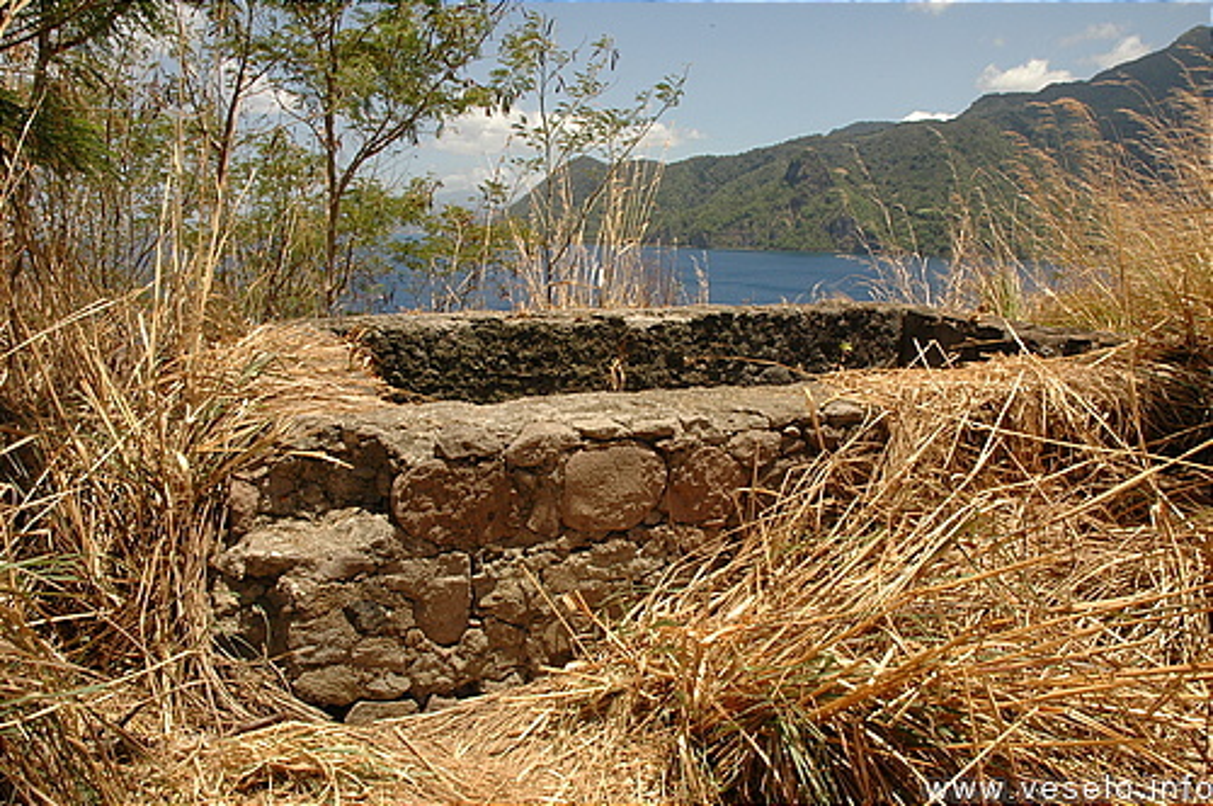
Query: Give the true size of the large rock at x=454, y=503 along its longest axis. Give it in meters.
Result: about 0.36 m
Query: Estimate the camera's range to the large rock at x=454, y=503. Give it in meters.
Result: about 2.88 m
